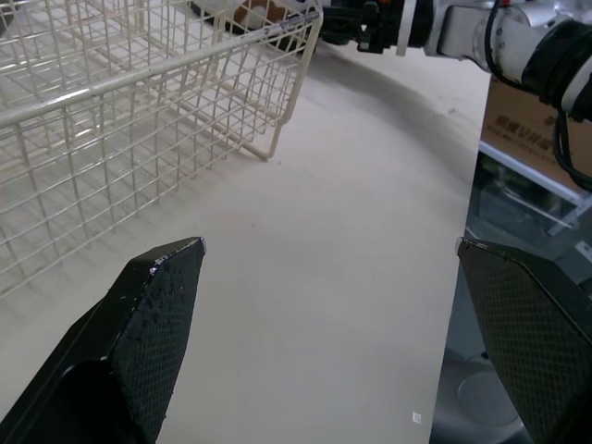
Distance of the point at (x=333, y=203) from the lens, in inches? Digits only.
10.2
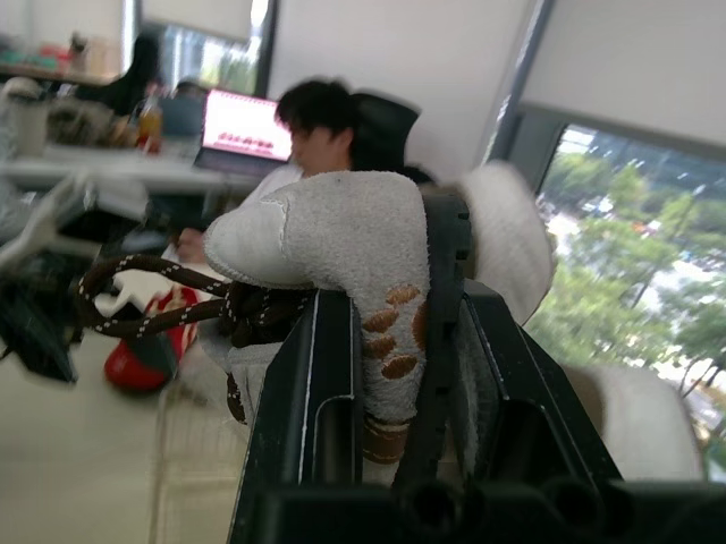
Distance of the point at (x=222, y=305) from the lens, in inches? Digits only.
4.6
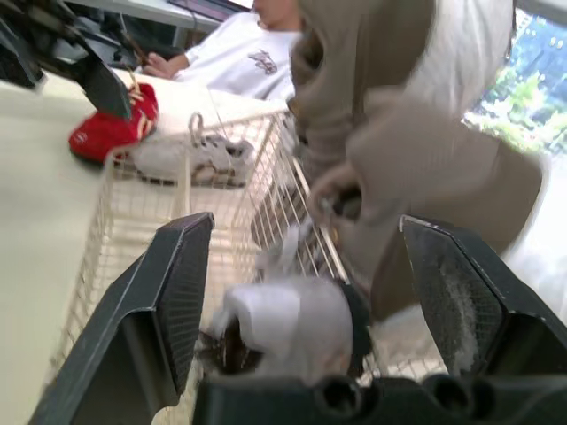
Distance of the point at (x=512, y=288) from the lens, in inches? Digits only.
2.6
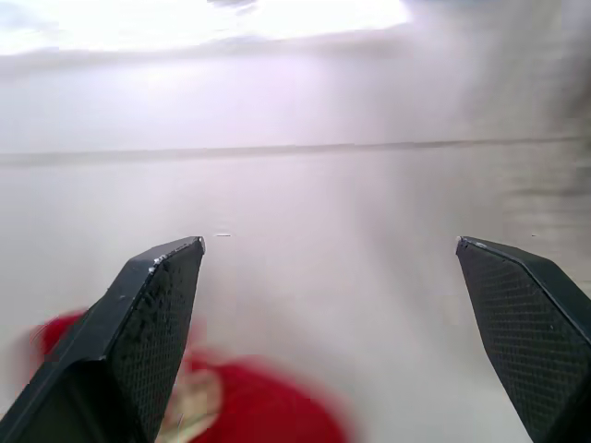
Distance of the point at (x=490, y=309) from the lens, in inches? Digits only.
3.3
